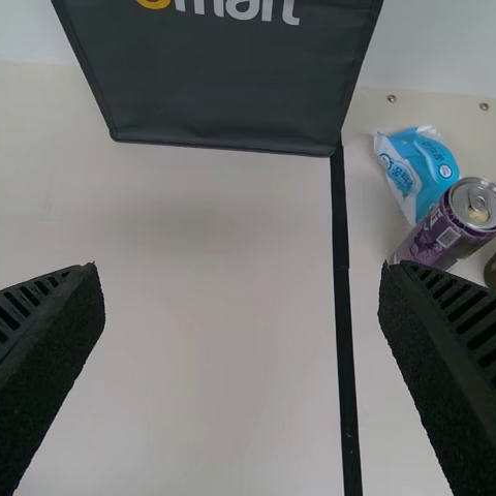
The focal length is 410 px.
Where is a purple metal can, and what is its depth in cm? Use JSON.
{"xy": [470, 214], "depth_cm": 33.8}
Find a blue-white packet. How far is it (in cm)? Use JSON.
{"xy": [420, 165], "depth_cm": 47.1}
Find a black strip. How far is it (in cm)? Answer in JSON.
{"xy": [339, 211], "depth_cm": 50.0}
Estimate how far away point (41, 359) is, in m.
0.080
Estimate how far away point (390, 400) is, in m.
0.411
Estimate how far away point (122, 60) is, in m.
0.408
